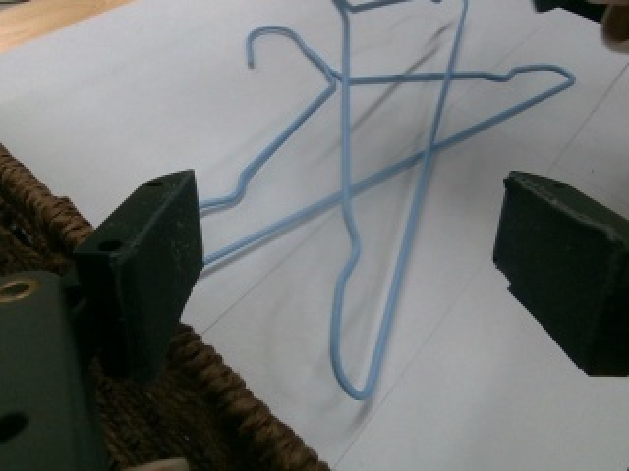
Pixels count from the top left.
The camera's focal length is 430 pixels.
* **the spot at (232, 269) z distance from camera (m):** 0.248
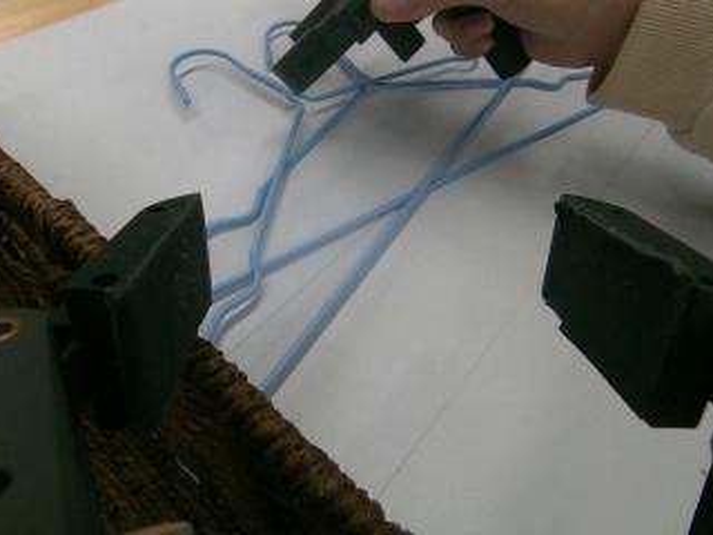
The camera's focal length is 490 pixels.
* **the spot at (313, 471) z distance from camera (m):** 0.090
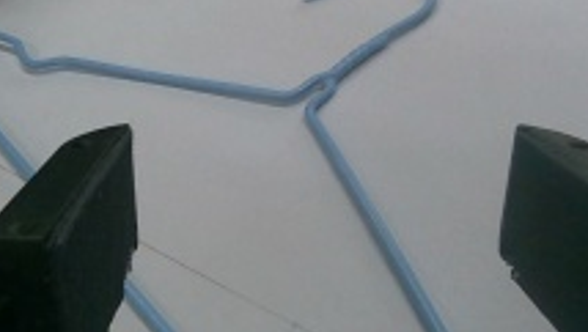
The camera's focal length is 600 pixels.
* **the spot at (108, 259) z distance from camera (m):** 0.086
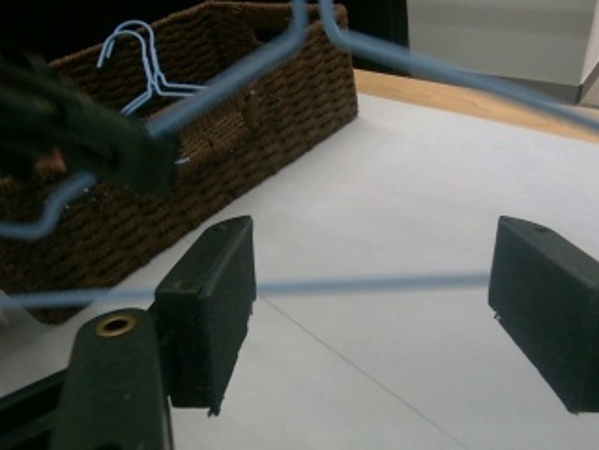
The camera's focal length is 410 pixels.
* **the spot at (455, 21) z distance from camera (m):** 1.667
